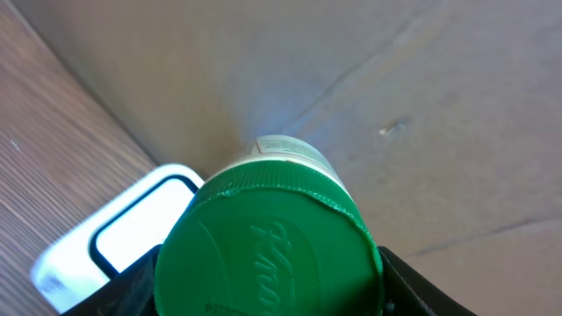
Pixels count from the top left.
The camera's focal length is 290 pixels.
What's the camera's distance to point [319, 227]? No need to be exact. Write numbers in words.
Answer:
seven centimetres
What is the depth value of point [72, 179]? No need to be exact. Write numbers in words.
Answer:
twenty-six centimetres
How far does the camera sit from point [305, 122]? No need to be exact. Write numbers in words.
Answer:
twenty-two centimetres
Less than 54 centimetres from the camera: is that where point [99, 48] is? Yes or no?
Answer:
yes
Measure how much further back point [458, 276] is relative to point [504, 118]. No need to be exact. Write numbers in words.
Answer:
six centimetres
I'd like to know the distance between point [324, 108] and point [72, 179]. No need to be exact. Write numbers in words.
Answer:
twenty-four centimetres
How far is point [324, 108] from me, looking through this camera? No need to be exact. Write numbers in words.
Answer:
twenty centimetres
